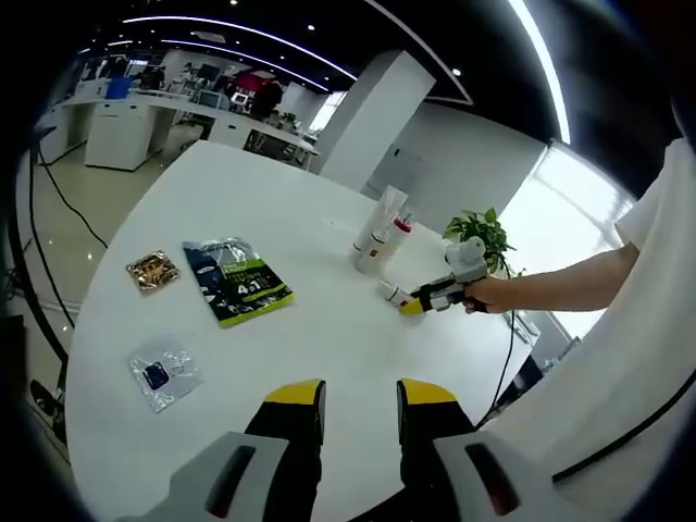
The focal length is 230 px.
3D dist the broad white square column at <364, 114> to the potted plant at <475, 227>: 2.16 meters
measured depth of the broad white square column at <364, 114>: 2.26 meters
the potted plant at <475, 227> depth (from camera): 1.03 meters
